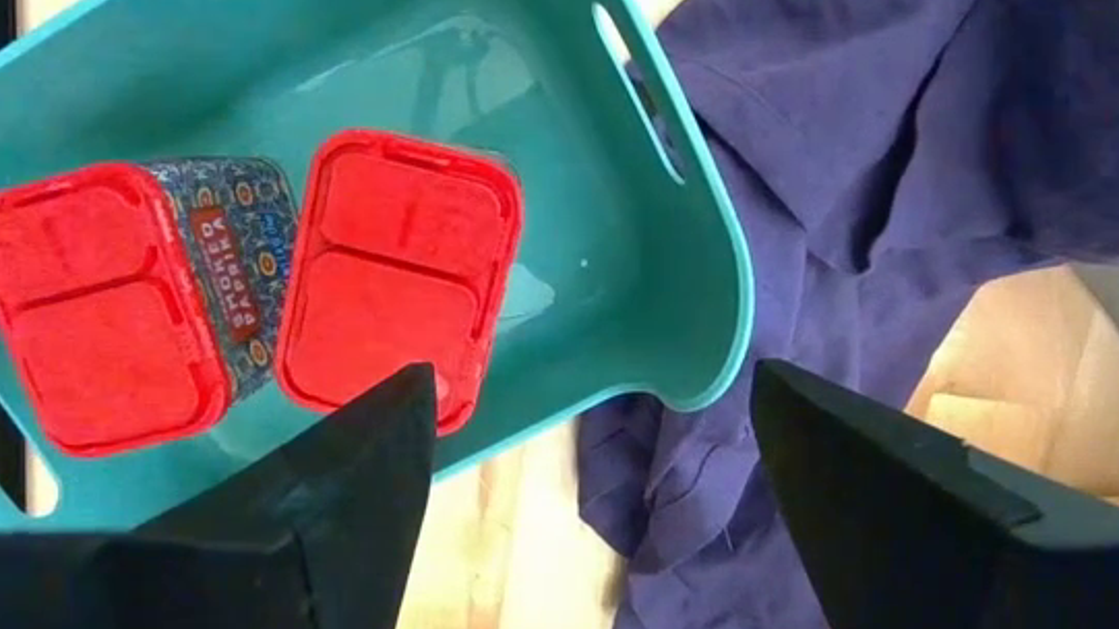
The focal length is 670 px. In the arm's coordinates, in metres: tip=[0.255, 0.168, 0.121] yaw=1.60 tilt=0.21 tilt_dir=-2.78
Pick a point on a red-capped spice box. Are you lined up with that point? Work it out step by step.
Red-capped spice box: at (408, 238)
Spot straight below the gripper: (579, 280)
Offset right in the image: about -0.038 m
Offset up in the image: about 0.022 m
Image right, in the arm's axes = (cos(yaw), sin(yaw)) = (cos(1.60), sin(1.60)) = (-0.029, 1.000)
Image up, in the arm's axes = (-sin(yaw), cos(yaw)) = (-1.000, -0.029)
Move = offset right * image right + offset up * image up = -0.038 * (-0.029, 1.000) + 0.022 * (-1.000, -0.029) = (-0.021, -0.039) m
Goal = tip + move = (0.255, 0.168) + (-0.021, -0.039) = (0.234, 0.129) m
Distance to move = sqrt((-0.021)^2 + (-0.039)^2) = 0.044 m
Lined up (within 0.02 m)? 0.044 >= 0.02, so no
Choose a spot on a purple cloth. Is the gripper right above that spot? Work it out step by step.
Purple cloth: at (927, 54)
Spot straight below the gripper: (579, 280)
Offset right in the image: about 0.083 m
Offset up in the image: about 0.065 m
Image right, in the arm's axes = (cos(yaw), sin(yaw)) = (cos(1.60), sin(1.60)) = (-0.029, 1.000)
Image up, in the arm's axes = (-sin(yaw), cos(yaw)) = (-1.000, -0.029)
Move = offset right * image right + offset up * image up = 0.083 * (-0.029, 1.000) + 0.065 * (-1.000, -0.029) = (-0.067, 0.081) m
Goal = tip + move = (0.255, 0.168) + (-0.067, 0.081) = (0.188, 0.249) m
Distance to move = sqrt((-0.067)^2 + 0.081^2) = 0.105 m
Lined up (within 0.02 m)? 0.105 >= 0.02, so no
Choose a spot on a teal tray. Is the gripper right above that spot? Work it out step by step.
Teal tray: at (315, 23)
Spot straight below the gripper: (579, 280)
Offset right in the image: about -0.079 m
Offset up in the image: about 0.080 m
Image right, in the arm's axes = (cos(yaw), sin(yaw)) = (cos(1.60), sin(1.60)) = (-0.029, 1.000)
Image up, in the arm's axes = (-sin(yaw), cos(yaw)) = (-1.000, -0.029)
Move = offset right * image right + offset up * image up = -0.079 * (-0.029, 1.000) + 0.080 * (-1.000, -0.029) = (-0.078, -0.081) m
Goal = tip + move = (0.255, 0.168) + (-0.078, -0.081) = (0.177, 0.087) m
Distance to move = sqrt((-0.078)^2 + (-0.081)^2) = 0.112 m
Lined up (within 0.02 m)? 0.112 >= 0.02, so no
